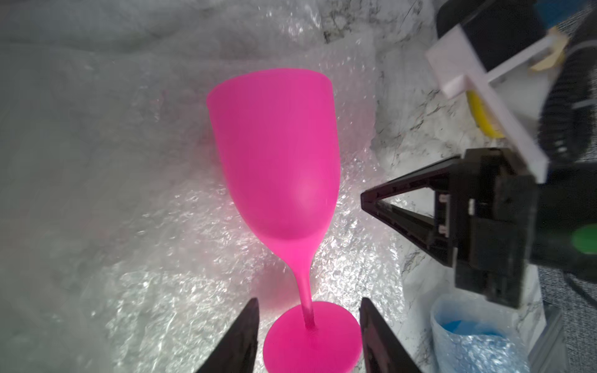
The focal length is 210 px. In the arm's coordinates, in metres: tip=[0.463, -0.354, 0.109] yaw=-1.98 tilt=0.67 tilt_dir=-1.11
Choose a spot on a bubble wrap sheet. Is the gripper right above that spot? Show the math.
Bubble wrap sheet: pixel (135, 264)
Where the gripper would land: (255, 255)
Gap right in the picture ≈ -0.084 m
Gap up in the picture ≈ 0.004 m
Picture right, in the arm's axes = (cos(yaw), sin(yaw)) = (cos(-1.98), sin(-1.98)) = (-0.398, -0.917)
Picture up, in the arm's axes = (-sin(yaw), cos(yaw)) = (0.917, -0.398)
Move = gap right * picture right + gap up * picture up = -0.084 * (-0.398, -0.917) + 0.004 * (0.917, -0.398) = (0.037, 0.075) m
Target = tip + move = (0.463, -0.354) + (0.037, 0.075) = (0.500, -0.279) m
Length of the move = sqrt(0.037^2 + 0.075^2) = 0.084 m
Lined up (within 0.02 m)? 0.084 >= 0.02, so no
